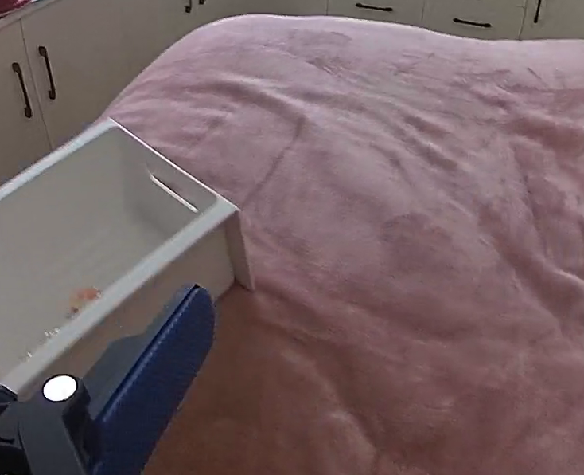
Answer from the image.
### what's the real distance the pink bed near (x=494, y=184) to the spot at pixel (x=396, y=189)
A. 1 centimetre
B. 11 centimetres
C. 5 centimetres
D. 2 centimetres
B

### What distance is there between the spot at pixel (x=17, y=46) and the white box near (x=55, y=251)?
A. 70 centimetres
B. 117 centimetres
A

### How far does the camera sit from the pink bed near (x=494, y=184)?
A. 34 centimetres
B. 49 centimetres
B

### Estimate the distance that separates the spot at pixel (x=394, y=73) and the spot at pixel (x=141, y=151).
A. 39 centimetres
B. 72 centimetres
A

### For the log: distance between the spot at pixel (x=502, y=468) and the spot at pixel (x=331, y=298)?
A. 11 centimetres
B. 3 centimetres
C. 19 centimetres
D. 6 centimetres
C

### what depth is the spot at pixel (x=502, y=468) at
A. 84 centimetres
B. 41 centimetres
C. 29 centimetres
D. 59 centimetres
C

